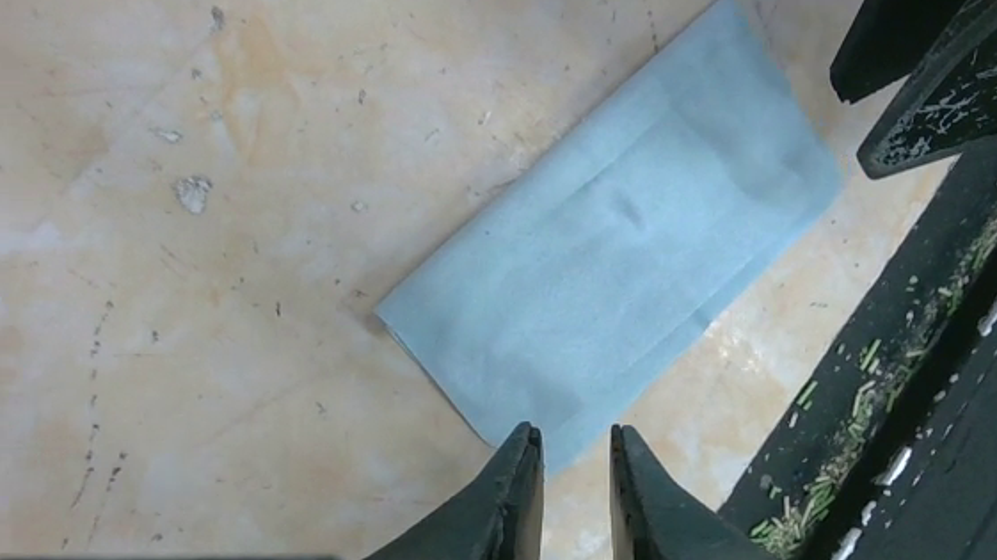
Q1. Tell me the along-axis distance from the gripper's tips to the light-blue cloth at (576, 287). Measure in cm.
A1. Approx. 5.7 cm.

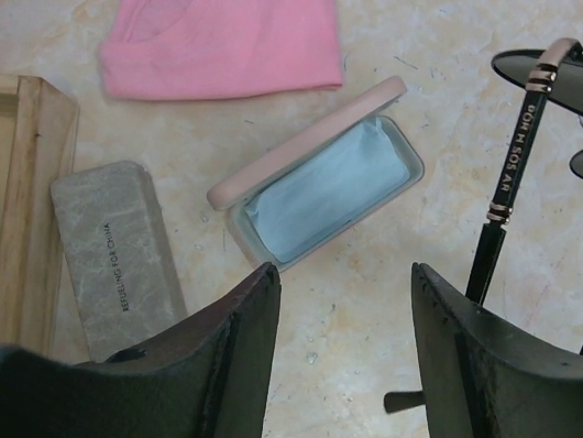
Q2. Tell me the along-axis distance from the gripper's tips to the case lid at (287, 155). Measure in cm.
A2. Approx. 13.6 cm.

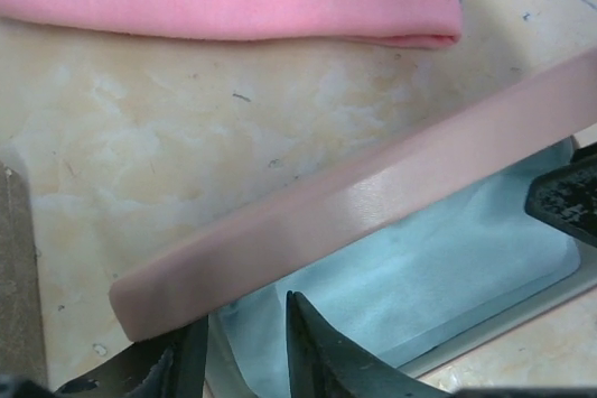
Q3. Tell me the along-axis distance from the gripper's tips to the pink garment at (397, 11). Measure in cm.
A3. Approx. 9.1 cm.

